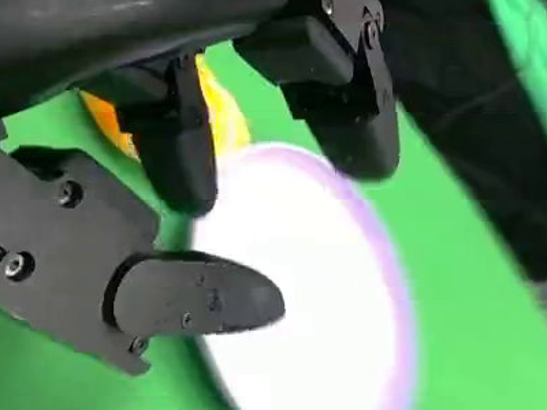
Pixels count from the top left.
Input: Distance to the point at (529,74) exceeds distance to the point at (348,357) by how much (cm)?
Output: 46.6 centimetres.
Input: Distance to the point at (509,222) exceeds distance to the plate at (335,375) by how much (cm)?
Output: 61.8 centimetres.
Input: Distance to the point at (323,204) exceeds distance to the point at (249,170) by how much (cm)?
Output: 5.6 centimetres.
Input: From the camera's point of view, is the point at (447,71) or the point at (312,343) farther away?
Output: The point at (447,71).
Input: Estimate the true distance between the plate at (335,375) and the point at (509,222). (Unit: cm)
Output: 73.3 centimetres.
Input: how far between the point at (323,204) and the point at (529,74)
(Unit: cm)
Output: 59.6 centimetres.
Input: The point at (312,343) is how far from the point at (348,357) (cm)?
Output: 3.3 centimetres.
